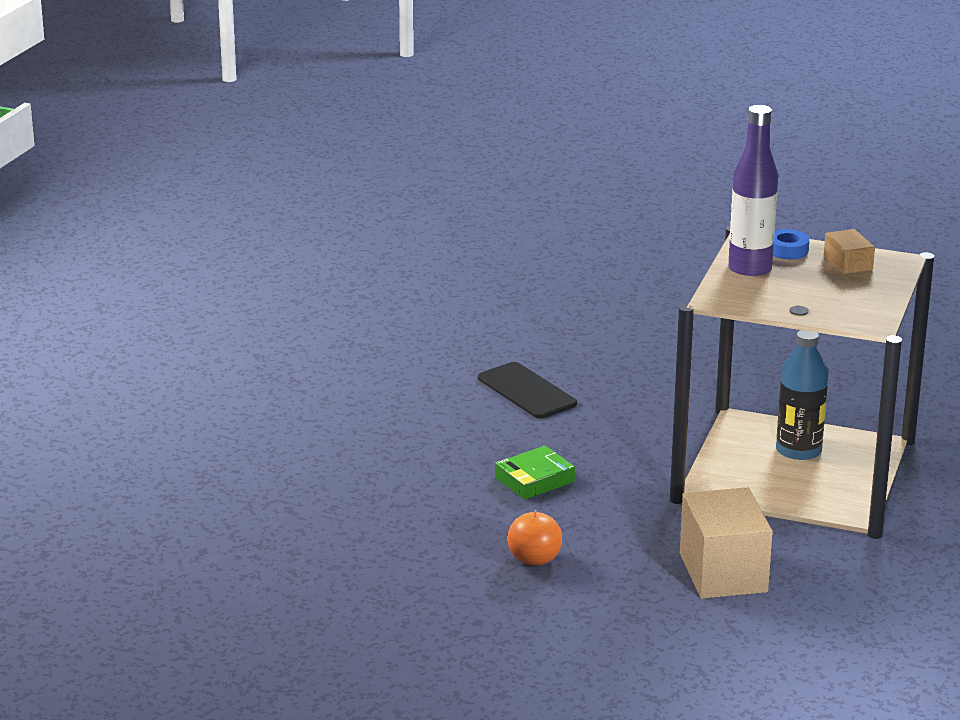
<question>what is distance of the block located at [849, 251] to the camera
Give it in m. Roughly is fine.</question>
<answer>It's about 3.1 m away.</answer>
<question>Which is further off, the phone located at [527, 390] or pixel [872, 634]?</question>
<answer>The phone located at [527, 390] is farther.</answer>
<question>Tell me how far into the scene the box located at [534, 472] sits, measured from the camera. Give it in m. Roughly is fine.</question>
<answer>Somewhere near 3.2 m.</answer>
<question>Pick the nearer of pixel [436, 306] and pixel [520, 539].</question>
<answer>Pixel [520, 539] sits closer.</answer>
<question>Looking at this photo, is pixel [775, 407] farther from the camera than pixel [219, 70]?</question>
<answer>Nope.</answer>
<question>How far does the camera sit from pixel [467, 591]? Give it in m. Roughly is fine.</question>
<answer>I'd say 3.0 m.</answer>
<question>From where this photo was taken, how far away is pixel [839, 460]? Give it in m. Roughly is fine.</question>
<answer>Its depth is about 3.3 m.</answer>
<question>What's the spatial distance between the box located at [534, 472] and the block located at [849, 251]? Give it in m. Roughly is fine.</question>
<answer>Just about 0.5 m.</answer>
